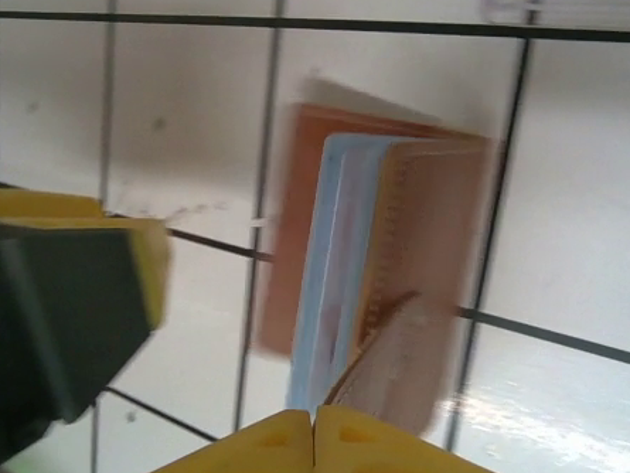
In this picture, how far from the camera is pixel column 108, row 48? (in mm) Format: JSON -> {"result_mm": 280}
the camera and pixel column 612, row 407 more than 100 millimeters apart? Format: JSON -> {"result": true}
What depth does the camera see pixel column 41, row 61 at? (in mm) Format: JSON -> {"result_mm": 305}
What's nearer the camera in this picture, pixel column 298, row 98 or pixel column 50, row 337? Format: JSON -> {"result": "pixel column 50, row 337"}
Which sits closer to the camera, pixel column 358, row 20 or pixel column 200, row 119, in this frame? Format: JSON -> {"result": "pixel column 358, row 20"}
